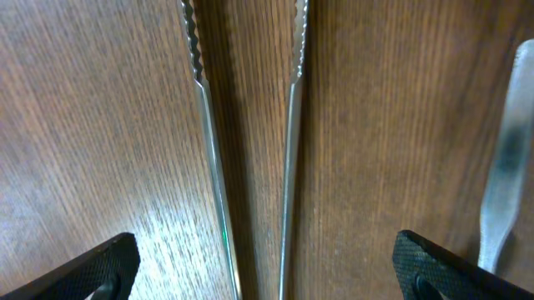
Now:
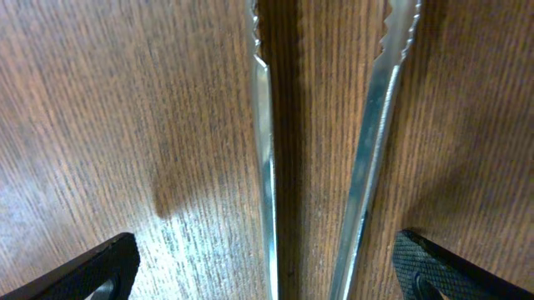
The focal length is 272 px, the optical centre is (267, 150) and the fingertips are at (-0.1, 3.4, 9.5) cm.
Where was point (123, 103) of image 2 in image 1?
[103, 115]
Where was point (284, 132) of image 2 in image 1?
[229, 135]
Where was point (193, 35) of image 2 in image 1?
[153, 63]
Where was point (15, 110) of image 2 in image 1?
[14, 124]
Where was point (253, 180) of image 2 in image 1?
[207, 174]
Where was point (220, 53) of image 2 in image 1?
[174, 76]
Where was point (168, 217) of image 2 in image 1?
[143, 204]
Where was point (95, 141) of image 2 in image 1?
[81, 146]
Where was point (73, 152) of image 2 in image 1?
[63, 155]
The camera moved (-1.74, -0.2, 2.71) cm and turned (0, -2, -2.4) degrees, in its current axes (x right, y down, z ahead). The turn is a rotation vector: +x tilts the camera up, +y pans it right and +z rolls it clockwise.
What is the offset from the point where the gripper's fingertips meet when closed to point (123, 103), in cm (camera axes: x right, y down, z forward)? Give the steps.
Same point in image 1: (103, 115)
Lens distortion: small
With the camera's turn undone = (103, 115) rotated by (0, 2, 2.4) degrees = (117, 109)
Shift in x = 117 - 123 = -6 px, too small to triangulate
Depth by eye ~ 8.9 cm
Right of the camera = (x - centre x) * depth / focal length = (123 - 267) * 8.9 / 272 = -4.7 cm
Down from the camera = (y - centre y) * depth / focal length = (103 - 150) * 8.9 / 272 = -1.5 cm
From the fingertips = (right, down, depth) - fingertips = (-4.7, -1.5, 8.9) - (-0.1, 3.4, 9.5) = (-4.6, -4.9, -0.6) cm
Between the fingers? no
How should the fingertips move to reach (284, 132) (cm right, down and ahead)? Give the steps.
Same point in image 1: (229, 135)
Lens distortion: small
With the camera's turn undone = (229, 135) rotated by (0, 2, 2.4) degrees = (239, 134)
Shift in x = 239 - 284 = -45 px
Pixels from centre = 239 - 267 = -28 px
Depth = (focal length * move right - pixels from centre * move ahead) / shift = (272 * (-1.74) - (-28) * 2.71) / (-45) = (-473.28 - (-75.88)) / (-45) = -397.4 / (-45) = 8.8 cm
Right of the camera = (x - centre x) * depth / focal length = (284 - 267) * 8.8 / 272 = 0.6 cm
Down from the camera = (y - centre y) * depth / focal length = (132 - 150) * 8.8 / 272 = -0.6 cm
From the fingertips = (right, down, depth) - fingertips = (0.6, -0.6, 8.8) - (-0.1, 3.4, 9.5) = (0.7, -4.0, -0.7) cm
Between the fingers? no
